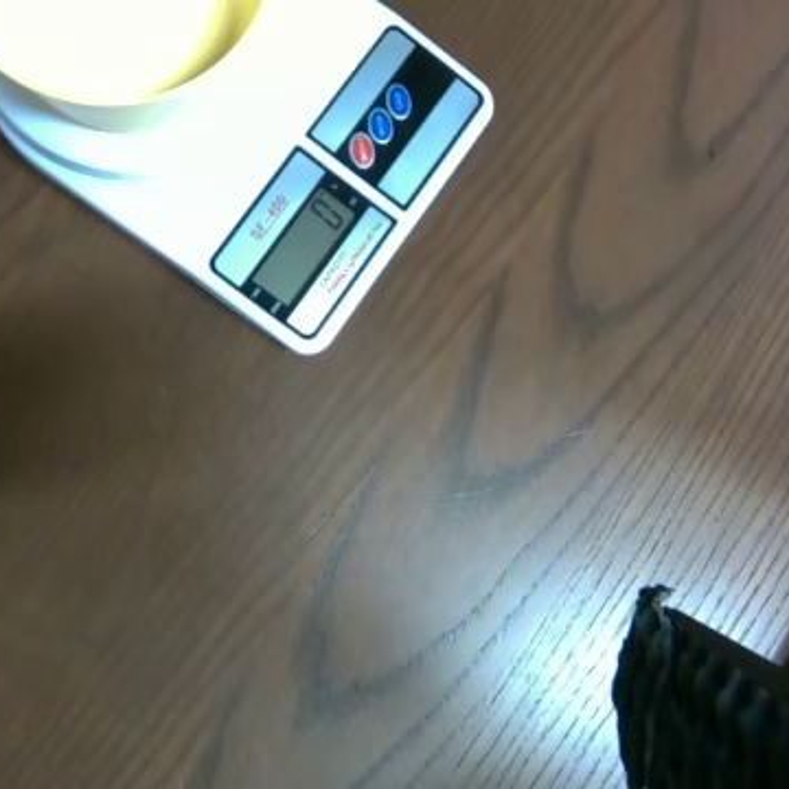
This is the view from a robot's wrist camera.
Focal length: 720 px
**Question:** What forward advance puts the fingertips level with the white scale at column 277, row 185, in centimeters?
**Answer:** 24.6

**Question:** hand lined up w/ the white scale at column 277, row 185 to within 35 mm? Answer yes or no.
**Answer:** Yes.

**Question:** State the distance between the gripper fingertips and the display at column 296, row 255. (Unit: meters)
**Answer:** 0.233

